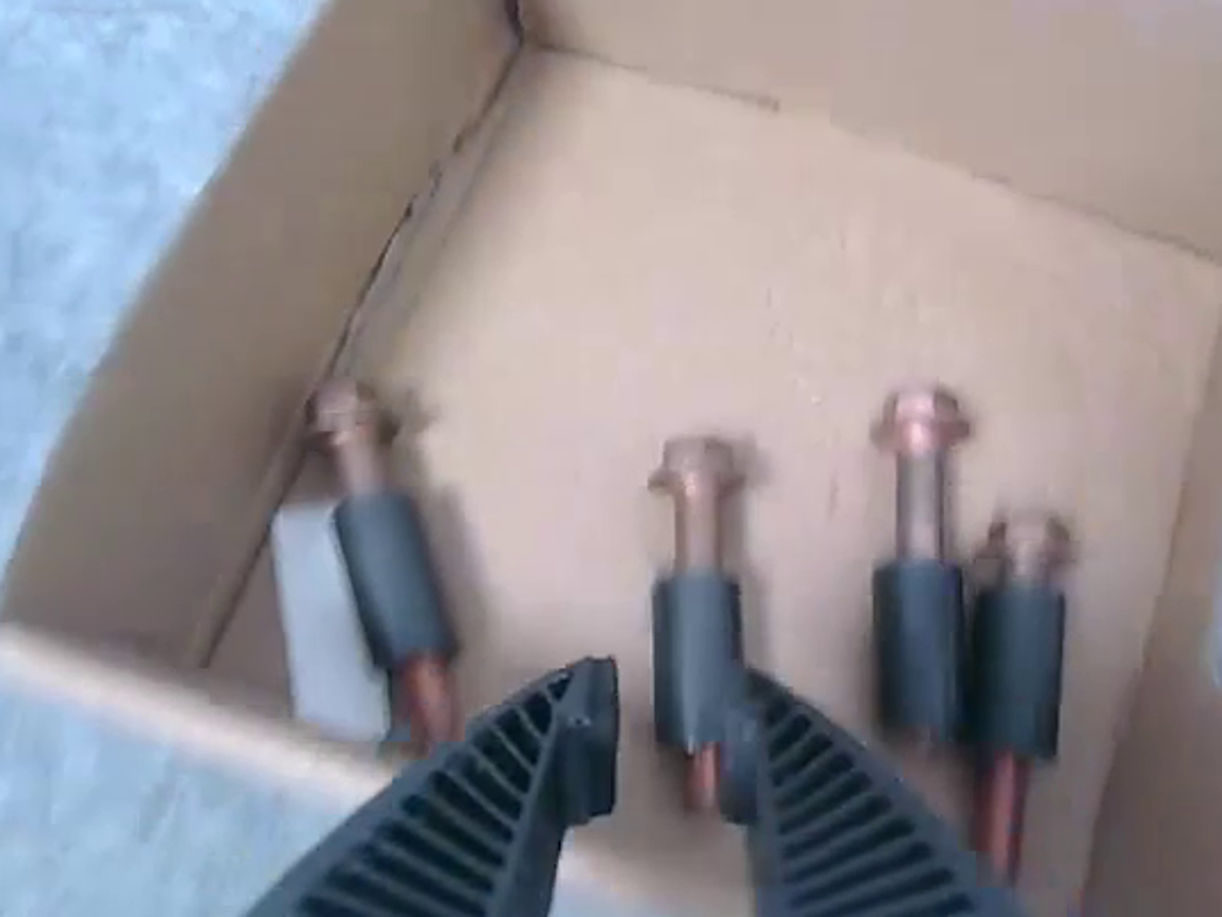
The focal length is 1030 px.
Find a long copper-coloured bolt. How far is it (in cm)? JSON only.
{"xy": [696, 475], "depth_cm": 21.0}
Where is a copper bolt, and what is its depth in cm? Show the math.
Location: (919, 425)
Edges: (922, 388), (922, 557)
Size in pixels = 557 - 388 = 169 px
Physical size ≈ 3.6 cm
Distance from the camera = focal length · physical size / size in pixels = 1030 · 3.6 / 169 = 21.9 cm
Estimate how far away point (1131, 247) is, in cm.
24.8
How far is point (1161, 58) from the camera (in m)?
0.209
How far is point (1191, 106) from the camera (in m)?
0.216
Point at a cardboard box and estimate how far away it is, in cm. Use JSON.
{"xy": [600, 215], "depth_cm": 23.8}
